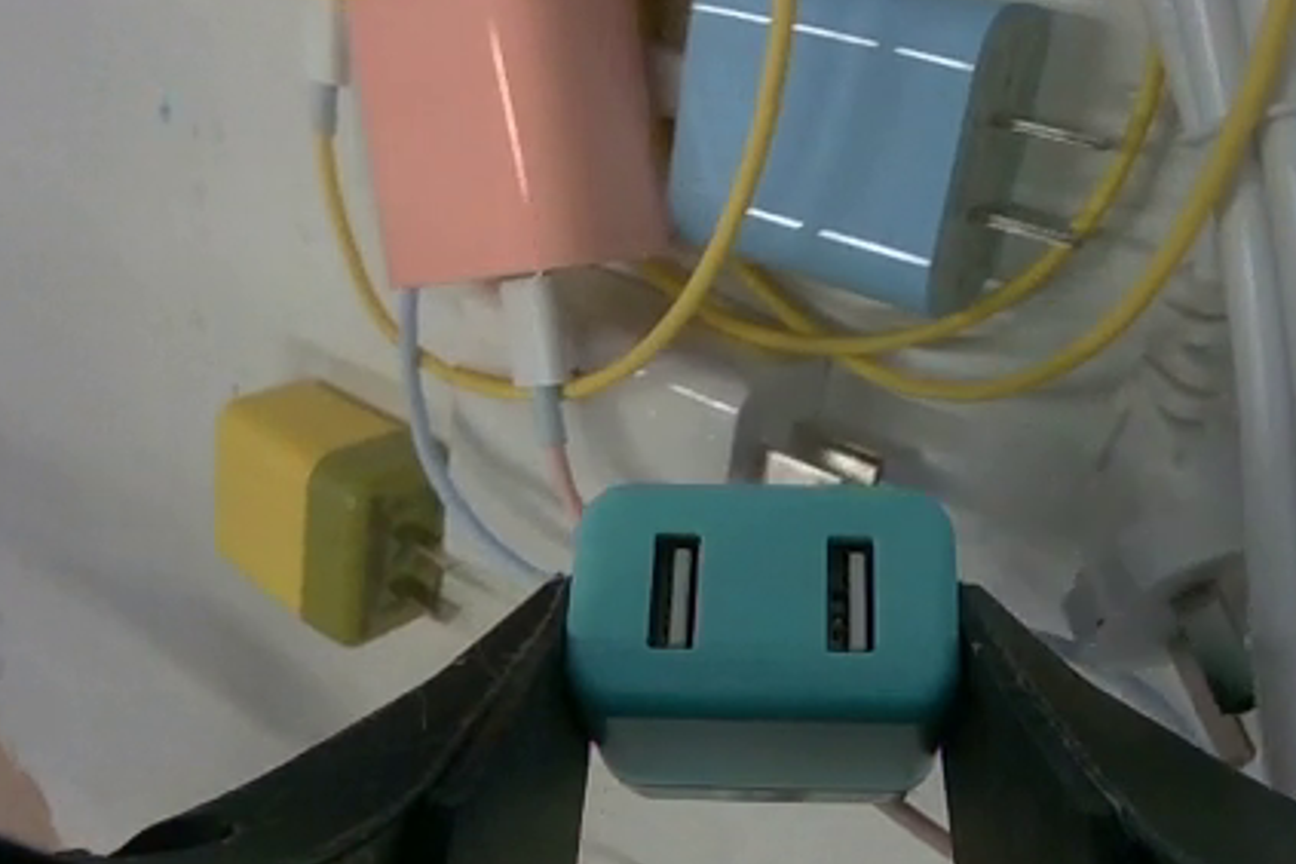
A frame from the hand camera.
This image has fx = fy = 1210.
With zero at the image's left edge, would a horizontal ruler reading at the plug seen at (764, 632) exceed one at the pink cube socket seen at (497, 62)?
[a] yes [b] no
a
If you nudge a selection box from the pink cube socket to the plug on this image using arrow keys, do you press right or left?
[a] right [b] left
a
